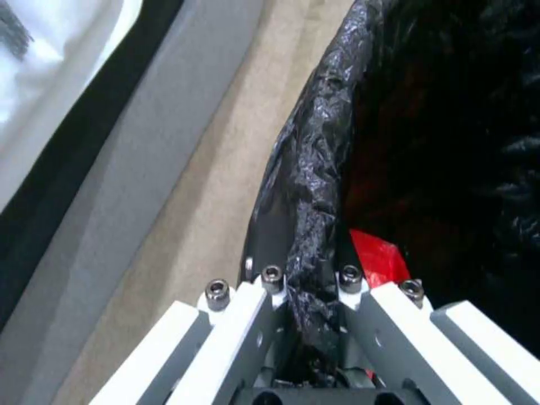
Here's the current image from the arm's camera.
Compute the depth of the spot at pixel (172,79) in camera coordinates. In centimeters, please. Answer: The spot at pixel (172,79) sits about 48.8 cm away.
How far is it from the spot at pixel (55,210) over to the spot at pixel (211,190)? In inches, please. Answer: Straight line: 10.6 in.
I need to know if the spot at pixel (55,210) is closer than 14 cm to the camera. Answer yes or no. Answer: No
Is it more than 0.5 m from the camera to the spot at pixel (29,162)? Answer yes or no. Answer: No
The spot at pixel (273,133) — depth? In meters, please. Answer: Around 0.584 m.
